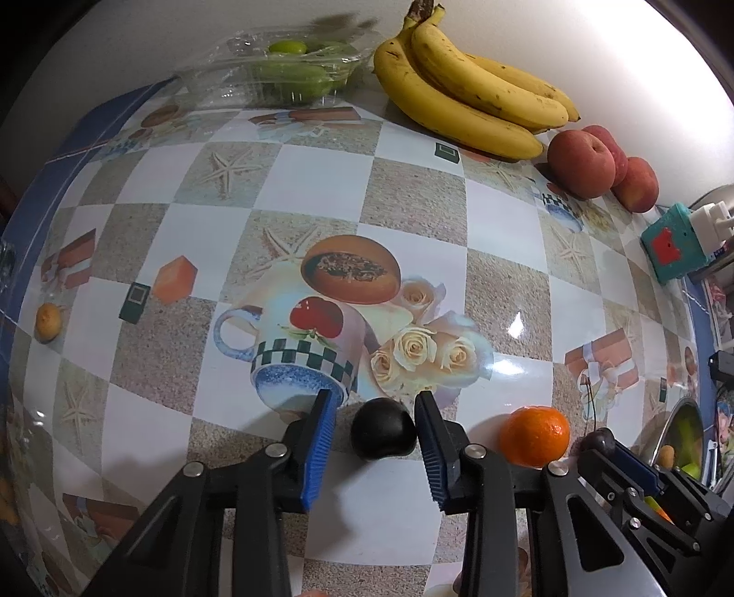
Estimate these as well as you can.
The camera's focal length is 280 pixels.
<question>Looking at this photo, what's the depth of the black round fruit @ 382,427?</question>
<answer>That's 4.3 in.</answer>
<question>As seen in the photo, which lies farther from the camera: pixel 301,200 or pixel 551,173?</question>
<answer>It would be pixel 551,173.</answer>
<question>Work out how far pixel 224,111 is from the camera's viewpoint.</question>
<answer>7.1 in or so.</answer>
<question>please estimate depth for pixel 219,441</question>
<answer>Around 4.5 in.</answer>
